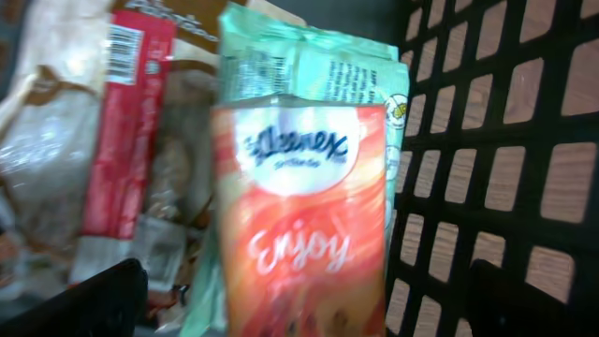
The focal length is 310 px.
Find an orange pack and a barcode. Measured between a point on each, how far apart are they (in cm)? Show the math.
Orange pack: pixel (300, 153), depth ≈ 8.5 cm
Barcode: pixel (125, 37), depth ≈ 17.1 cm
Gap across the image ≈ 12.1 cm
Depth gap = 17.1 - 8.5 = 8.6 cm
Straight-line distance = sqrt(gap across the image^2 + depth gap^2) = sqrt(12.1^2 + 8.6^2) = 14.8 cm
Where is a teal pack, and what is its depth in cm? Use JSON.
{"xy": [313, 64], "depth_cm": 10.5}
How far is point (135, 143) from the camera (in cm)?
16.6
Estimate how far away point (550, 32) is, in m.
0.117
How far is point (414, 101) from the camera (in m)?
0.195
